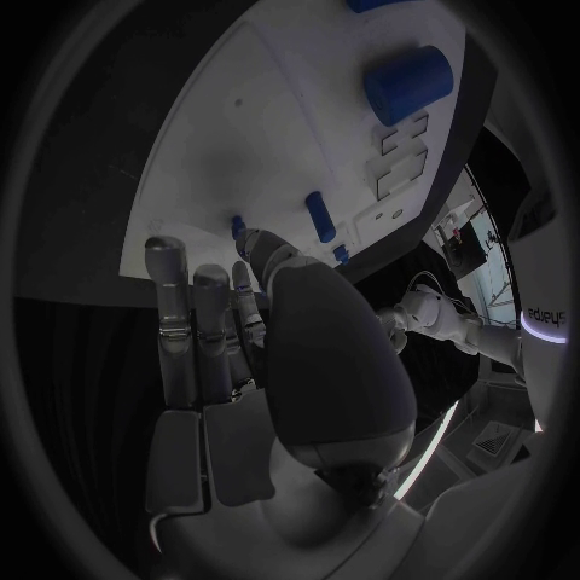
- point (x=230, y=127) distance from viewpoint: 2.6 in
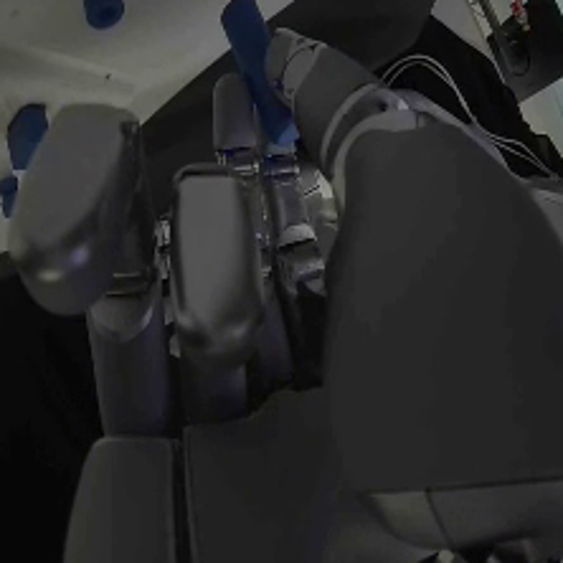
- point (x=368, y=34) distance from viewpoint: 13.7 in
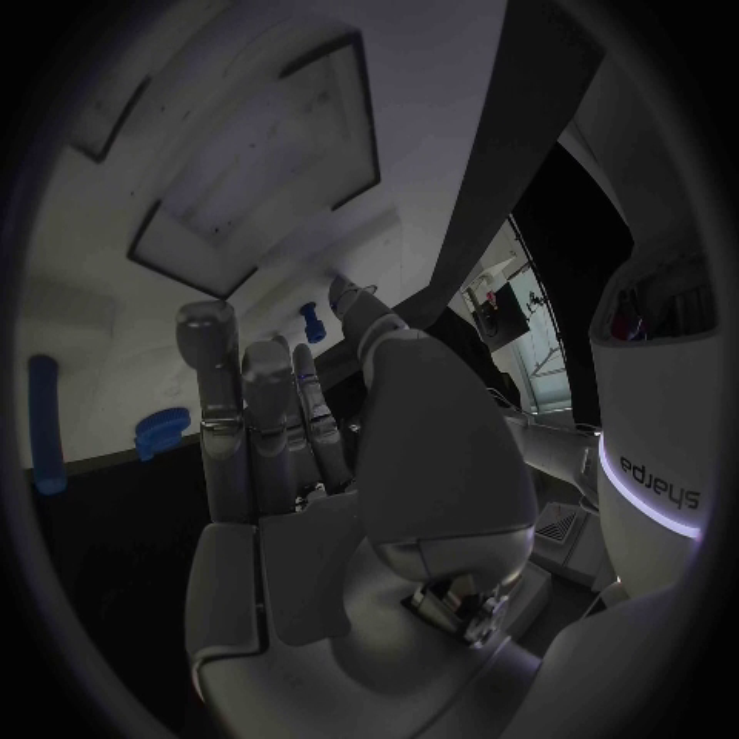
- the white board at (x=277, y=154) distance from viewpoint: 1.5 in
